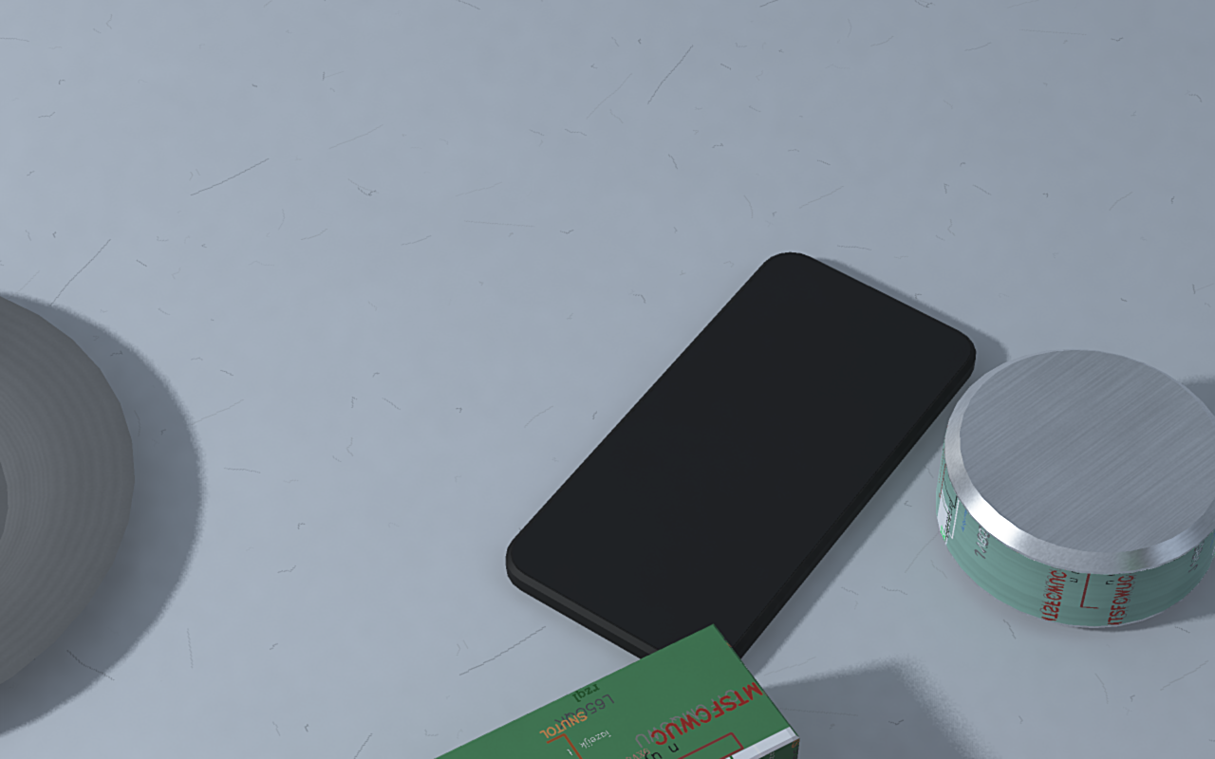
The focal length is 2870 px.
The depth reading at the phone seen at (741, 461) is 0.871 metres.
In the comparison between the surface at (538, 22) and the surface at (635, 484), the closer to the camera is the surface at (635, 484).
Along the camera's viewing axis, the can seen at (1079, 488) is 0.831 metres out.
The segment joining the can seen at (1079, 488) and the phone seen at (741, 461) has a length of 0.104 metres.
